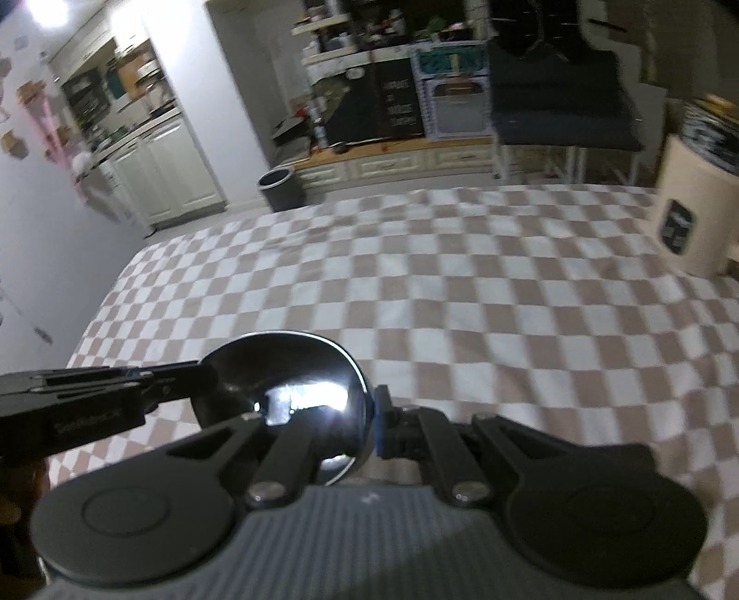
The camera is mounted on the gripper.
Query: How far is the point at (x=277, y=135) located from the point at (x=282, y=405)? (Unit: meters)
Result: 2.327m
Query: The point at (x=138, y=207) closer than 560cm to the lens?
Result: Yes
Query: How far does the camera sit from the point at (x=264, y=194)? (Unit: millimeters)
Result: 1950mm
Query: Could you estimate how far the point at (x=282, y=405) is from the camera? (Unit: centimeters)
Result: 20.6cm
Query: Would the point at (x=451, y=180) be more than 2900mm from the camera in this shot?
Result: No
